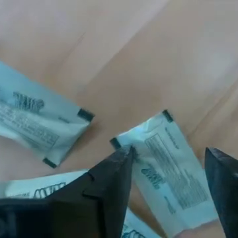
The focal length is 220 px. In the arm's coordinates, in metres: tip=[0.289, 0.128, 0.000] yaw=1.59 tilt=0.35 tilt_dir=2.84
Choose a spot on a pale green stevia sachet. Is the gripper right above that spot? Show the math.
Pale green stevia sachet: at (167, 172)
Spot straight below the gripper: (171, 158)
Error right in the image ≈ -0.002 m
Error up in the image ≈ -0.007 m
Image right, in the arm's axes = (cos(yaw), sin(yaw)) = (cos(1.59), sin(1.59)) = (-0.019, 1.000)
Image up, in the arm's axes = (-sin(yaw), cos(yaw)) = (-1.000, -0.019)
Move = error right * image right + error up * image up = -0.002 * (-0.019, 1.000) + (-0.007) * (-1.000, -0.019) = (0.007, -0.002) m
Target = tip + move = (0.289, 0.128) + (0.007, -0.002) = (0.296, 0.126) m
Distance to move = sqrt(0.007^2 + (-0.002)^2) = 0.007 m
Lined up (within 0.02 m)? 0.007 < 0.02, so yes
